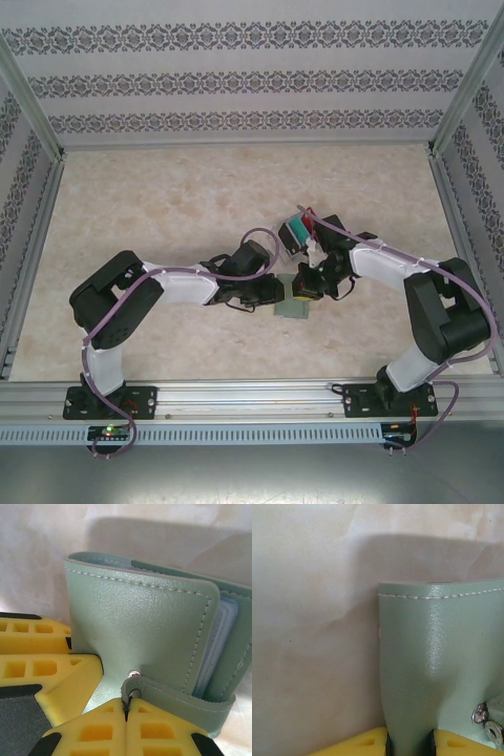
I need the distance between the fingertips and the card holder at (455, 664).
3.2 cm from the fingertips.

